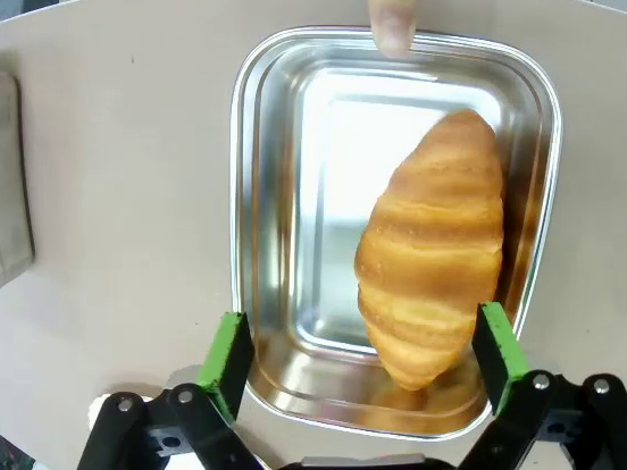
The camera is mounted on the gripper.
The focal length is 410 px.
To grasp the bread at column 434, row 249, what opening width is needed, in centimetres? 6.5 centimetres
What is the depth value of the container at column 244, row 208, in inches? 6.8 inches
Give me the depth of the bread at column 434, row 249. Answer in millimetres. 170 millimetres
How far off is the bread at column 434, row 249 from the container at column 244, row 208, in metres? 0.083 metres
